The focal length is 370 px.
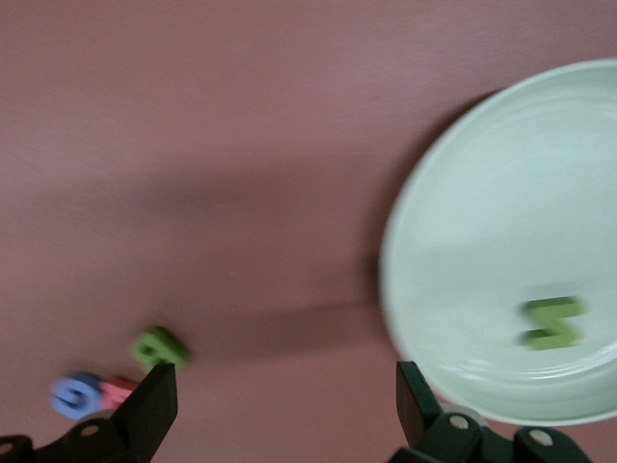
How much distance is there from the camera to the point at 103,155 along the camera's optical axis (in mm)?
209

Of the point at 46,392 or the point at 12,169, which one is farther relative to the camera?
the point at 46,392

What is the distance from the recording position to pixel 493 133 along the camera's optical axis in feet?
0.638

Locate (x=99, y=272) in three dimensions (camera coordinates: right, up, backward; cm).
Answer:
(-12.9, -2.4, -22.7)

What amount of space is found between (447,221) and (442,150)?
4.6 cm

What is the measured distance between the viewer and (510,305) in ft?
0.727

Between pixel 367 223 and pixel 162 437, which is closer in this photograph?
pixel 162 437

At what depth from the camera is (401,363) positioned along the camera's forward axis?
141 mm

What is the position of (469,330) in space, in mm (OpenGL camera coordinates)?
(96, -59, -225)

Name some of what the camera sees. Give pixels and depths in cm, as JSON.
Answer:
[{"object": "pale green plate", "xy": [501, 231], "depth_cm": 21.1}]

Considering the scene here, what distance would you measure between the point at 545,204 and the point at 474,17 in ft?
0.347

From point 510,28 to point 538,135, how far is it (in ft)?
0.184

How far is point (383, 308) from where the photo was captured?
0.747 ft

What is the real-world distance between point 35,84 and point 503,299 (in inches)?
11.43

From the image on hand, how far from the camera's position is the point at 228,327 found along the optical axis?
234mm

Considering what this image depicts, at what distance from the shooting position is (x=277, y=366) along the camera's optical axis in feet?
0.788

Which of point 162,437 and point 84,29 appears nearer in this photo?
point 162,437

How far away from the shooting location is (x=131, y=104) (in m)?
0.201
